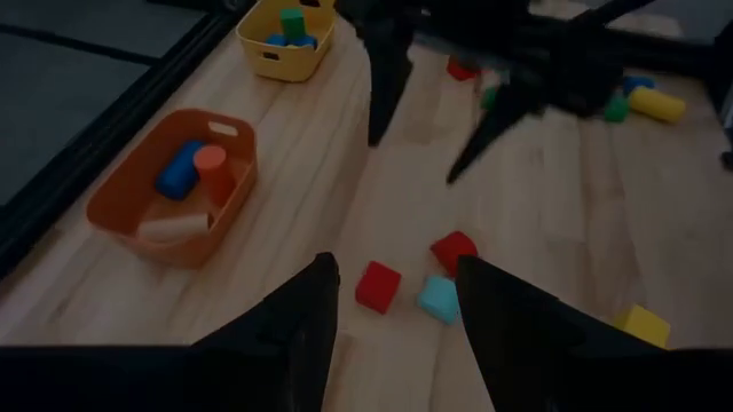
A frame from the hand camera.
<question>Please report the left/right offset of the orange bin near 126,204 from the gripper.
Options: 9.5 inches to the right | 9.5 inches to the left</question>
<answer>9.5 inches to the left</answer>
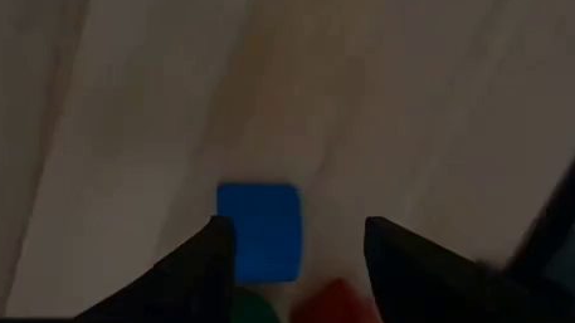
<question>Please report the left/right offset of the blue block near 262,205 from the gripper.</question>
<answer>0.5 inches to the left</answer>
